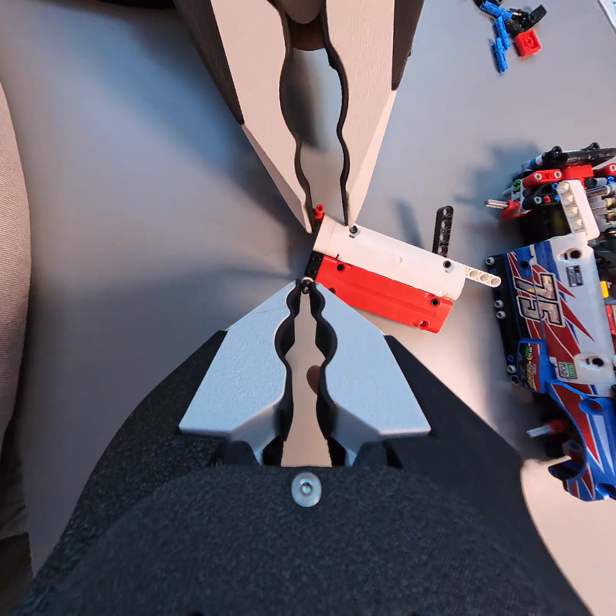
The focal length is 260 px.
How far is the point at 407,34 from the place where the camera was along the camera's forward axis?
99 millimetres

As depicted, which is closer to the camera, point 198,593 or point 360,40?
point 198,593

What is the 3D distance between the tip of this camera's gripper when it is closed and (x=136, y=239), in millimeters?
107

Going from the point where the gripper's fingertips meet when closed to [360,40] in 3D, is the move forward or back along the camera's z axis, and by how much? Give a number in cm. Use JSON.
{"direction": "back", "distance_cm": 5.3}

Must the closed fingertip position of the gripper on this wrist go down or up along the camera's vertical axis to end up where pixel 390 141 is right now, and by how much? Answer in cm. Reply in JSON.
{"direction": "up", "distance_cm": 10.5}

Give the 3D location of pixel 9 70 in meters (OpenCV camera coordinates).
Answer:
(-0.172, -0.137, 0.149)

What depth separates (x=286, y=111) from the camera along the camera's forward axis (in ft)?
0.403

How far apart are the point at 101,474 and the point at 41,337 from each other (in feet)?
0.459

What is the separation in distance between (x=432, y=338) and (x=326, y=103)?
180 mm

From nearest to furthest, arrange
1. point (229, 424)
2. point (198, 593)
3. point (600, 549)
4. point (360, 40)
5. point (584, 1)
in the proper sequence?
1. point (198, 593)
2. point (229, 424)
3. point (360, 40)
4. point (600, 549)
5. point (584, 1)

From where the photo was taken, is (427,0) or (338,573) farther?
(427,0)

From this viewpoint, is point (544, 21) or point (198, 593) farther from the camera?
point (544, 21)

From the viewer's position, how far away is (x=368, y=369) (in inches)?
3.18

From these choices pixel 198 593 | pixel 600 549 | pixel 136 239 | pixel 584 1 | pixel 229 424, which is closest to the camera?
pixel 198 593

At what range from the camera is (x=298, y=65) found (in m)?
0.177

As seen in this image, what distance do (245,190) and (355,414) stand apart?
154 mm

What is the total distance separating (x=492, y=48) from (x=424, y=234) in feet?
0.537

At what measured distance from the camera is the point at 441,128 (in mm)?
193

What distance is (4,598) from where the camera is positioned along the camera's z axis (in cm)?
13.5

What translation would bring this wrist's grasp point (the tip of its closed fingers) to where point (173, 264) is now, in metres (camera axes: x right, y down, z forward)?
(-0.083, -0.012, 0.006)

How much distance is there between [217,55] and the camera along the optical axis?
104mm

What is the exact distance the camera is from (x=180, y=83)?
0.538ft

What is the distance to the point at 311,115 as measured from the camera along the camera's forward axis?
17.7 cm

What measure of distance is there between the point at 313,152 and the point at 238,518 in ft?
0.638

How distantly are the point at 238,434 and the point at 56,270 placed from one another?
16.1 cm

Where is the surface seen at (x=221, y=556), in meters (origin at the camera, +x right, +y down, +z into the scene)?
(-0.014, 0.040, 0.041)

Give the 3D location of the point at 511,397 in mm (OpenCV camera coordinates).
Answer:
(150, 66, 191)
